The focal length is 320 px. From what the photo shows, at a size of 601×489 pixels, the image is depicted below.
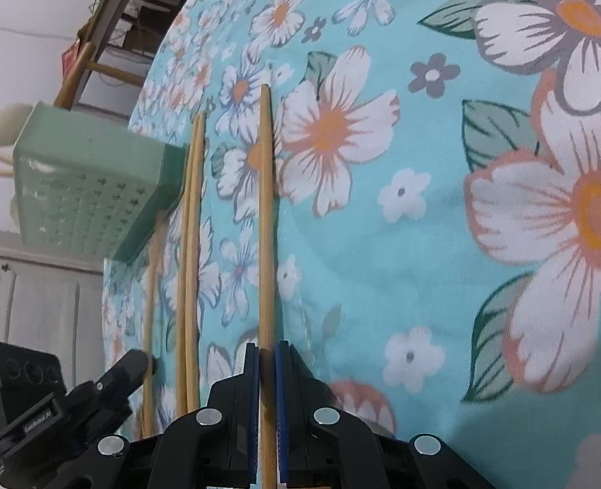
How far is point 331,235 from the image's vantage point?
0.113 metres

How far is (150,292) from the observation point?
241 mm

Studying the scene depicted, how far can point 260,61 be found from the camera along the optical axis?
17.5 cm

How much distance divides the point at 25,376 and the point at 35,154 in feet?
0.589

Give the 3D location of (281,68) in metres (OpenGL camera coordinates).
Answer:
(-0.008, 0.096, -0.156)

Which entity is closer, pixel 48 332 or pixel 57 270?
pixel 48 332

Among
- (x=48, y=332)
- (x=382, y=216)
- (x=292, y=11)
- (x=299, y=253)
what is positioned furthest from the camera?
(x=48, y=332)

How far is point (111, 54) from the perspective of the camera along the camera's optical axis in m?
1.346

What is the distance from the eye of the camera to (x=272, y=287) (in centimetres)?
13.0

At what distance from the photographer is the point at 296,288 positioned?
12.1 cm

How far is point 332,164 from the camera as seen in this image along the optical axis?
4.65 inches

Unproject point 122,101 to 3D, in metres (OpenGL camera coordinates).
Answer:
(-1.038, 0.891, -1.576)

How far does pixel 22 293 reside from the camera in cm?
119.9

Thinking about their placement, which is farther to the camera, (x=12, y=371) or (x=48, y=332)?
(x=48, y=332)

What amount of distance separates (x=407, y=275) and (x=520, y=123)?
5.4cm

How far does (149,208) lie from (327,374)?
21.7cm

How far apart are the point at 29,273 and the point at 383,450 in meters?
1.897

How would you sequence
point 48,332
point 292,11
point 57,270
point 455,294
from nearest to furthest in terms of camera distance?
1. point 455,294
2. point 292,11
3. point 48,332
4. point 57,270

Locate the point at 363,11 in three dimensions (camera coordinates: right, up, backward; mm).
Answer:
(30, 104, -113)

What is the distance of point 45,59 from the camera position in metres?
1.440

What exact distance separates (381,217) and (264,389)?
76 mm

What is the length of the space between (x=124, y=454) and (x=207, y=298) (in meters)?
0.121

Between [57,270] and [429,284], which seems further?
[57,270]
